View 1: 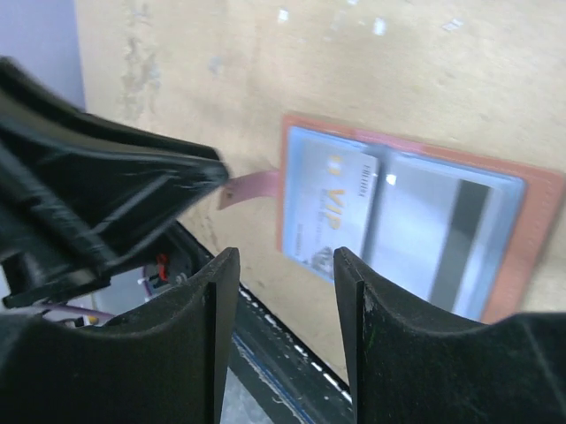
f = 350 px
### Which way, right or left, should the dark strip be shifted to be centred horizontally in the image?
Left

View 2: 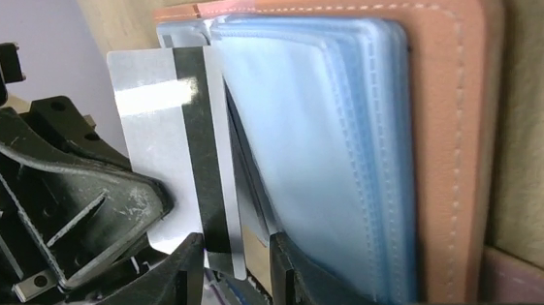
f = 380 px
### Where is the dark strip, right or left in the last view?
Left

